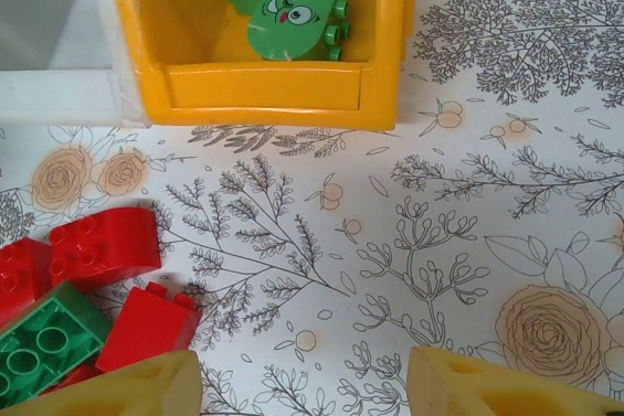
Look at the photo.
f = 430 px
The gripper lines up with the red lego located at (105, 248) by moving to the left.
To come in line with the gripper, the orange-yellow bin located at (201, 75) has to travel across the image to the right.
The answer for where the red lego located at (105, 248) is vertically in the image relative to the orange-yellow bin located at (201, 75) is down.
